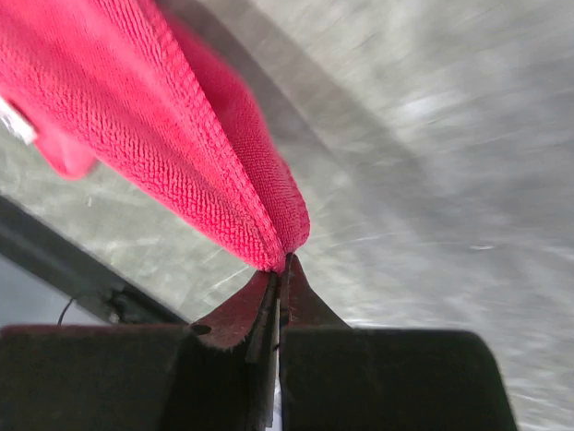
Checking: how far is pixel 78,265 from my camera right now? Approx. 34.3 centimetres.
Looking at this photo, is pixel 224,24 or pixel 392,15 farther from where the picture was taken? Pixel 224,24.
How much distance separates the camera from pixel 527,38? Approx. 12.1 centimetres.
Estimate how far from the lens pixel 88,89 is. Approx. 11.4 centimetres.
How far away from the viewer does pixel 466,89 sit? Approx. 13.8 centimetres.
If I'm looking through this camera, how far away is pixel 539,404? Approx. 28.0 centimetres.
